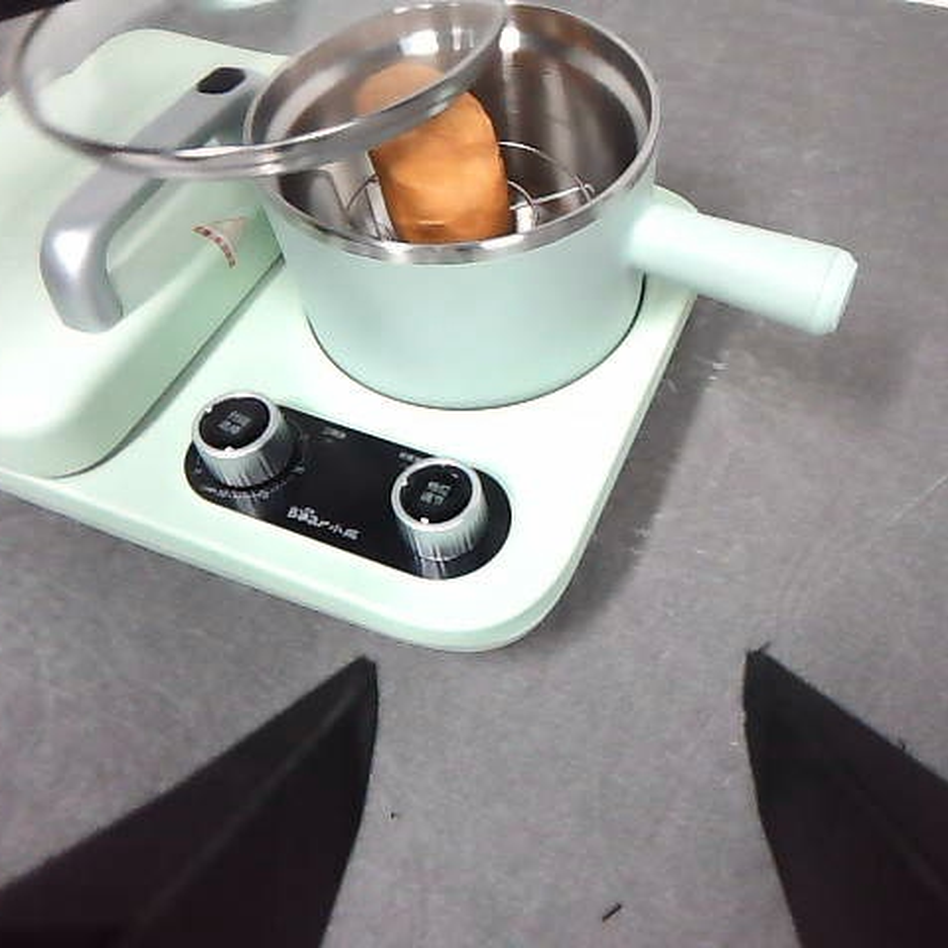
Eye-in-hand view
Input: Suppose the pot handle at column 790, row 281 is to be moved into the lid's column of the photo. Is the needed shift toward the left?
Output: yes
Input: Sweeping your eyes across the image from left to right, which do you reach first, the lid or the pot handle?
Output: the lid
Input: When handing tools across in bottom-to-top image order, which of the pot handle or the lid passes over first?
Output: the pot handle
